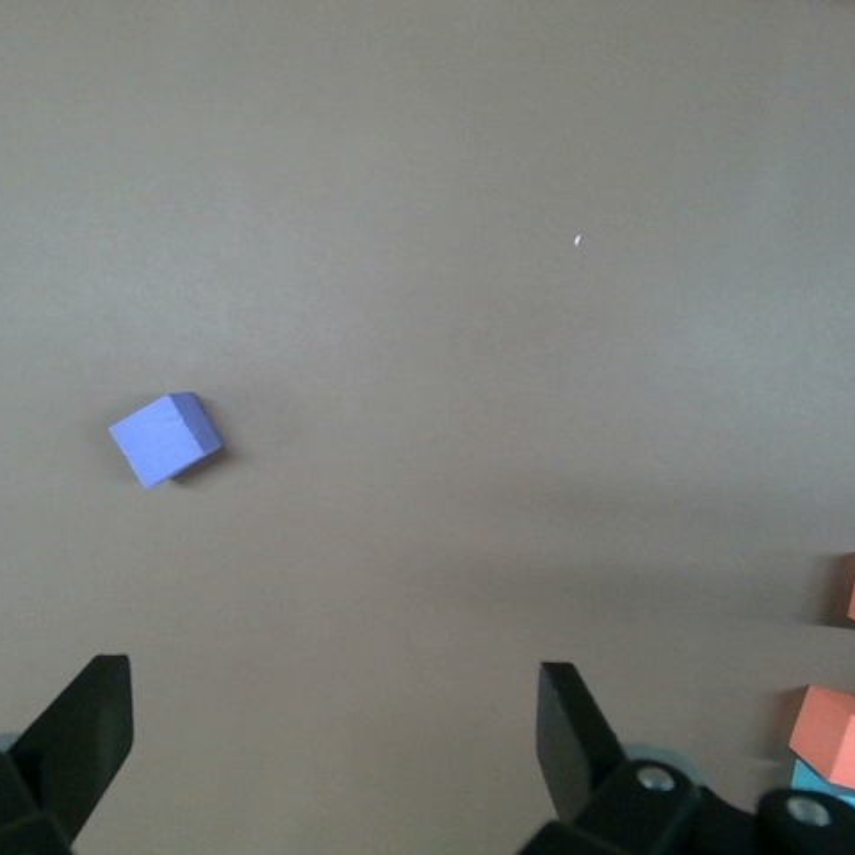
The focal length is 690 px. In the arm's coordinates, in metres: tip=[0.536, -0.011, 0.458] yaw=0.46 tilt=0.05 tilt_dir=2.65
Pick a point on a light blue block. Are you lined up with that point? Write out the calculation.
Light blue block: pixel (166, 437)
Where the gripper would land: (384, 479)
Gap right in the image: about -0.179 m
Gap up in the image: about 0.045 m
Image right, in the arm's axes = (cos(yaw), sin(yaw)) = (cos(0.46), sin(0.46)) = (0.896, 0.444)
Image up, in the arm's axes = (-sin(yaw), cos(yaw)) = (-0.444, 0.896)
Move = gap right * image right + gap up * image up = -0.179 * (0.896, 0.444) + 0.045 * (-0.444, 0.896) = (-0.180, -0.039) m
New position = tip + move = (0.536, -0.011) + (-0.180, -0.039) = (0.356, -0.050) m
Length of the move = sqrt((-0.180)^2 + (-0.039)^2) = 0.184 m
Lined up (within 0.02 m)? 0.184 >= 0.02, so no
